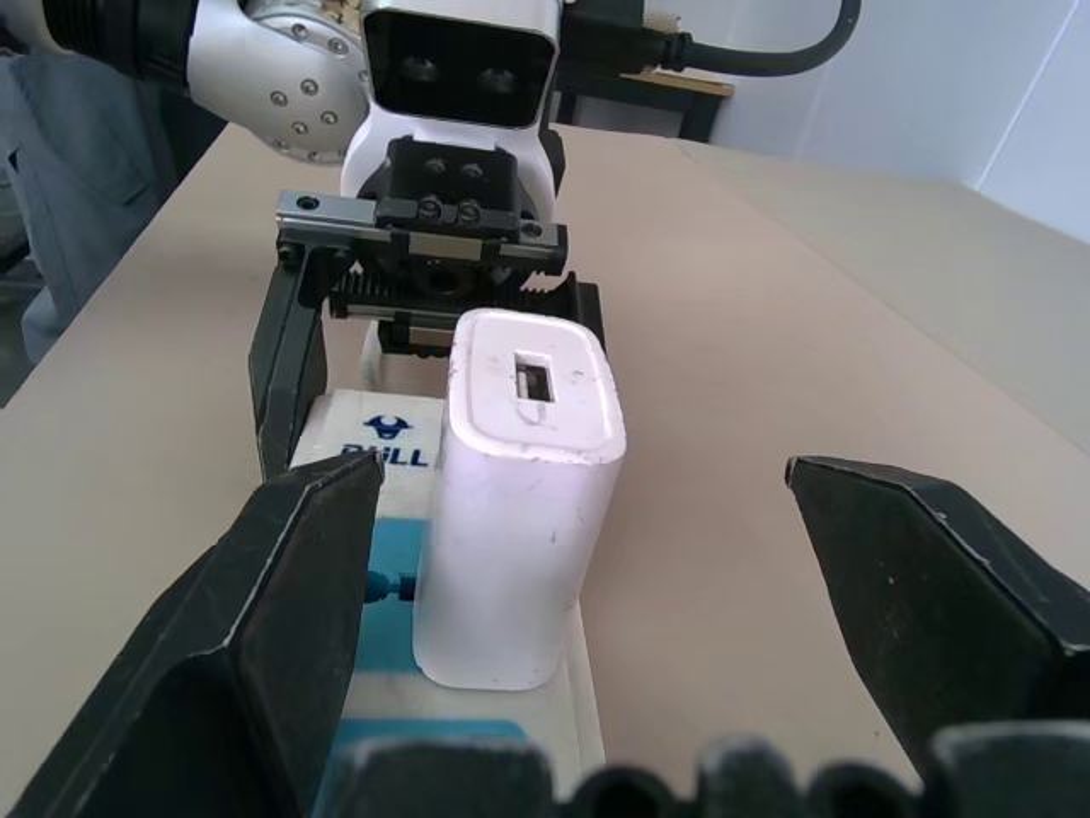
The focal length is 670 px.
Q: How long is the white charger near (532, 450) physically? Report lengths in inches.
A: Best guess, 2.5 inches.
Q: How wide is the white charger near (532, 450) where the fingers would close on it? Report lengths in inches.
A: That'd be about 1.0 inches.
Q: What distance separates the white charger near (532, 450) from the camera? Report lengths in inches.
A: It's about 3.5 inches away.
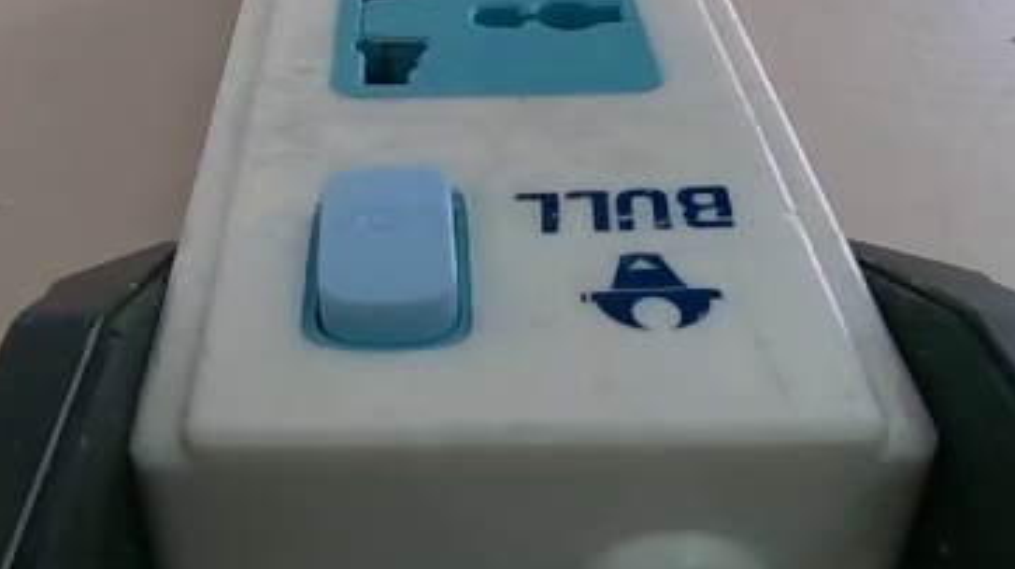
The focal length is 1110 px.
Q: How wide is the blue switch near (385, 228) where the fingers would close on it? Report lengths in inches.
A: That'd be about 0.4 inches.
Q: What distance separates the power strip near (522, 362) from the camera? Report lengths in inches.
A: It's about 3.1 inches away.
